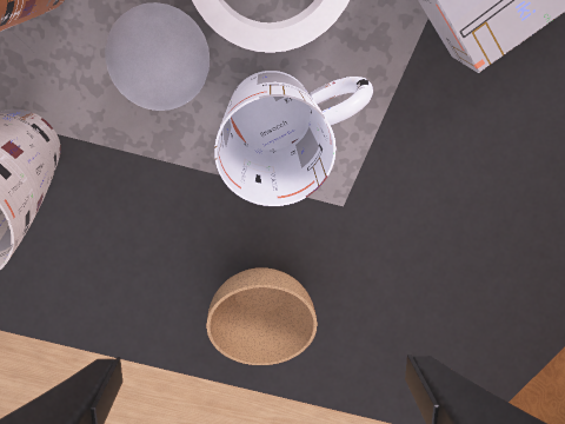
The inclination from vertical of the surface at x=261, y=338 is 25°.
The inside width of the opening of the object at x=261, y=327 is 8.6 centimeters.
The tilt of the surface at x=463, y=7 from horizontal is 0°.
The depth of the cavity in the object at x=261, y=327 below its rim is 4.2 centimeters.
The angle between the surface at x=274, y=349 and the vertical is 8°.
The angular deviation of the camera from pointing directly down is 31°.
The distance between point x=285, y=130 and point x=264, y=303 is 16.8 centimeters.
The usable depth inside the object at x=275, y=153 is 7.1 centimeters.
